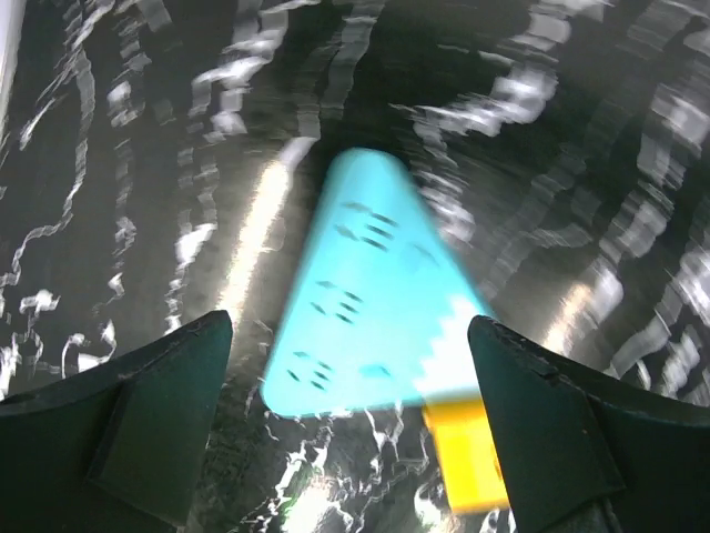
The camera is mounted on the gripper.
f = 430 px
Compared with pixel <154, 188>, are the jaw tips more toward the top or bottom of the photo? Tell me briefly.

The jaw tips are nearer the bottom of the photo than pixel <154, 188>.

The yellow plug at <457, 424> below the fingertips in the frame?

Yes.

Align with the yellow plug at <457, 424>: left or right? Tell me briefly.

The yellow plug at <457, 424>? right.

